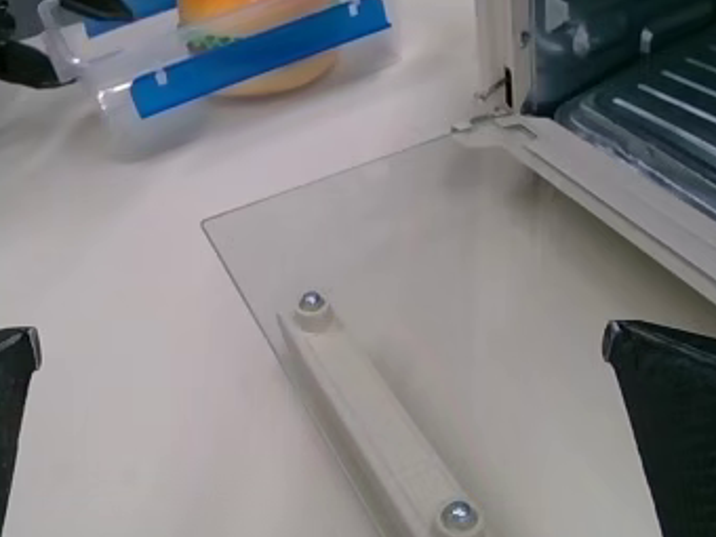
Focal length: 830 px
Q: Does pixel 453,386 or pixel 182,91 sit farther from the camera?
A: pixel 182,91
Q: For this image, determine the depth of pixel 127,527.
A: 27.1 centimeters
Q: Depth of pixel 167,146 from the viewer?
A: 47.0 centimeters
